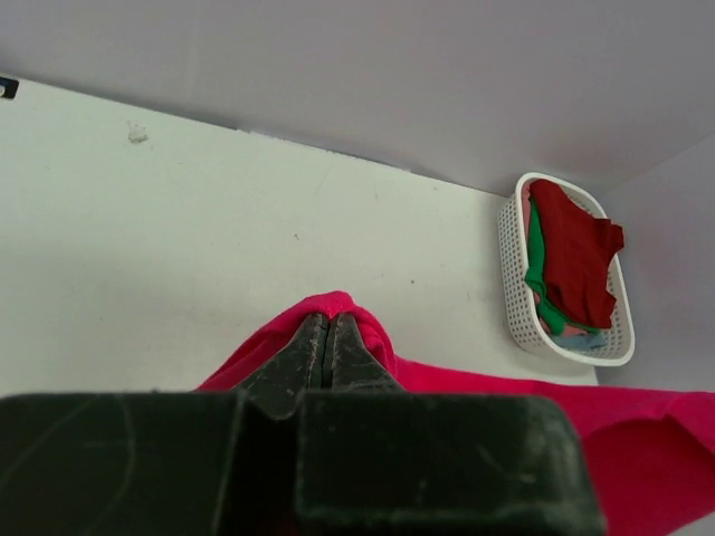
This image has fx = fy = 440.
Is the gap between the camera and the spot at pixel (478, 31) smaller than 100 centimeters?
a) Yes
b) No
a)
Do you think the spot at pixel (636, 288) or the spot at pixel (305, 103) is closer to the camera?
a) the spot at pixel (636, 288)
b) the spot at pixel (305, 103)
b)
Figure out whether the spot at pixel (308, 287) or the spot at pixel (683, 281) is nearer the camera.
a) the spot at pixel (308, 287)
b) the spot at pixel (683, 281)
a)
